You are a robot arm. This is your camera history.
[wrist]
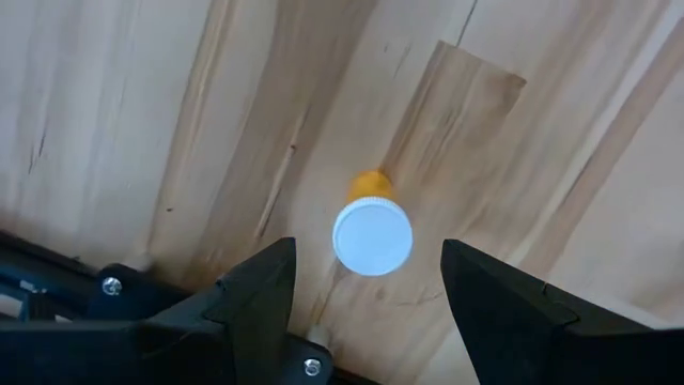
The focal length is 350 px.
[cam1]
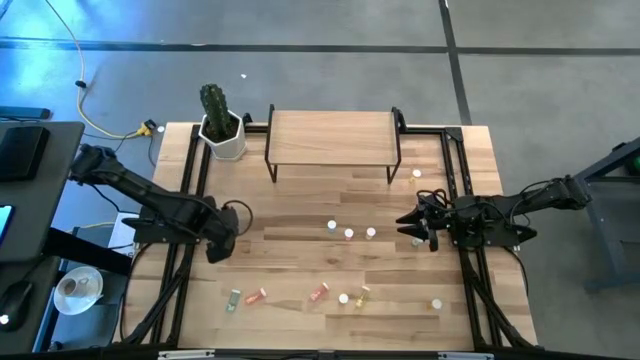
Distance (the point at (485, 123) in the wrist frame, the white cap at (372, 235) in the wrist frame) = 86 mm.
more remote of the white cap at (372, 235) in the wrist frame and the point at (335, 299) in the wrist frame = The point at (335, 299) in the wrist frame.
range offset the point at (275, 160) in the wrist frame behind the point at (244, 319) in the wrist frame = 119 mm.
